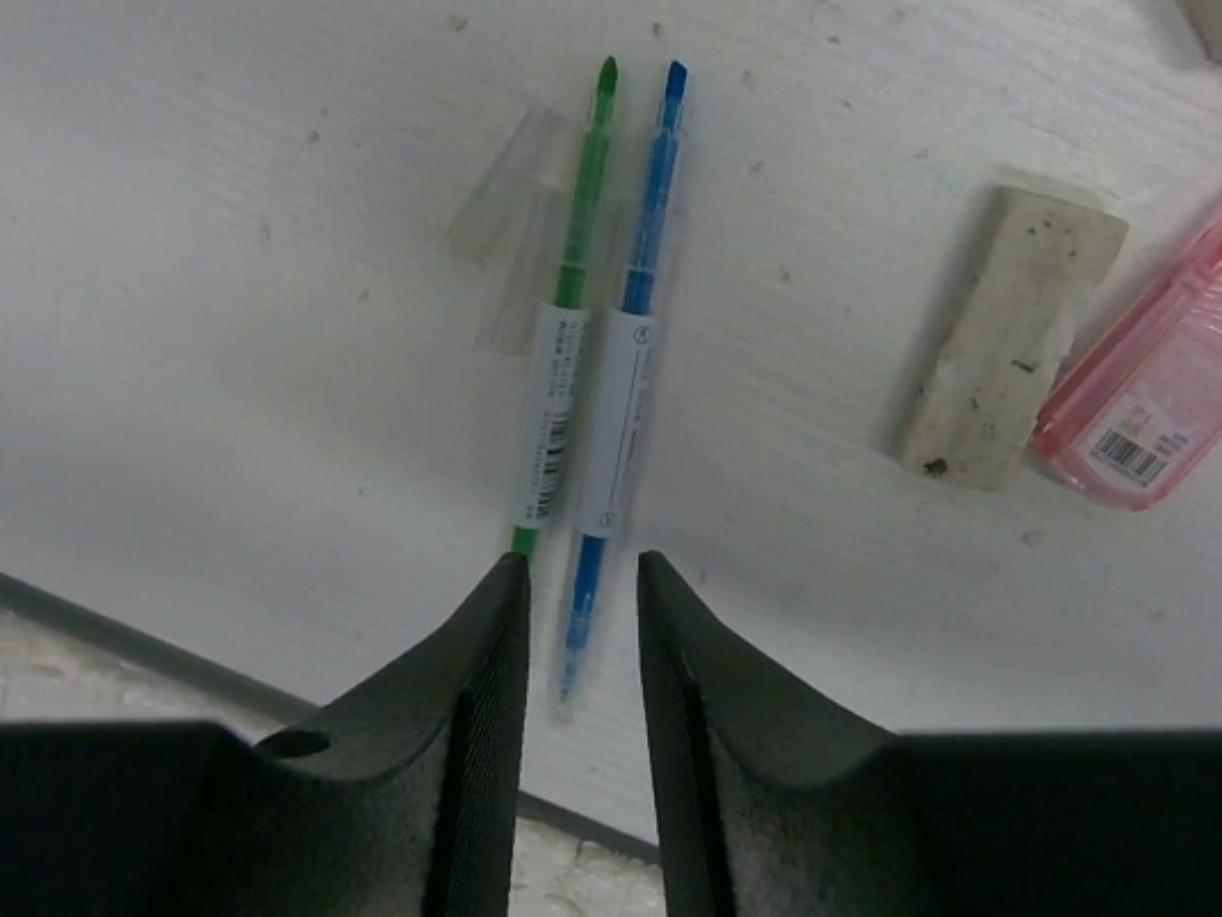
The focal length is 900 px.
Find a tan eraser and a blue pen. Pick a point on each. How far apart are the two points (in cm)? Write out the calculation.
Tan eraser: at (1013, 331), depth ≈ 15.9 cm
Blue pen: at (632, 343), depth ≈ 17.8 cm
Offset across the image ≈ 6.7 cm
Depth offset = 17.8 − 15.9 = 1.9 cm
Total distance = √(offset across the image² + depth offset²) = √(6.7² + 1.9²) = 7.0 cm
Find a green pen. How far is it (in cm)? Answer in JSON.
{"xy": [564, 320], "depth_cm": 17.9}
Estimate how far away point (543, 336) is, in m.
0.181
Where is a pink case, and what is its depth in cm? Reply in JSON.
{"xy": [1191, 343], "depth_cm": 15.5}
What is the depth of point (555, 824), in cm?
22.7
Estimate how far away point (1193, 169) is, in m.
0.154
